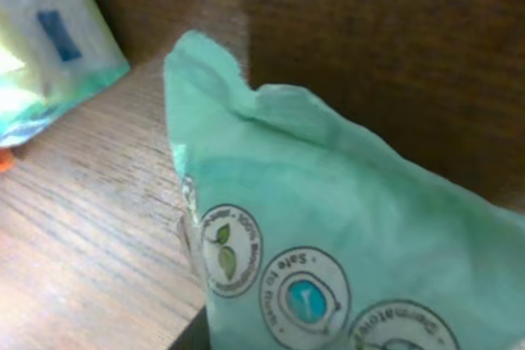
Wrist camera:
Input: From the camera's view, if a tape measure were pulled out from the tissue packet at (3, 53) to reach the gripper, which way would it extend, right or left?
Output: right
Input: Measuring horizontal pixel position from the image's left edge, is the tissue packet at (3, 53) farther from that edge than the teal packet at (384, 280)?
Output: no
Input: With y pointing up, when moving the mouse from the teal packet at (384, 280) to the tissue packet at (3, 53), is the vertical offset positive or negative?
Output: positive
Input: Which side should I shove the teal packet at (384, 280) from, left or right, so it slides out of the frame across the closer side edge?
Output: left
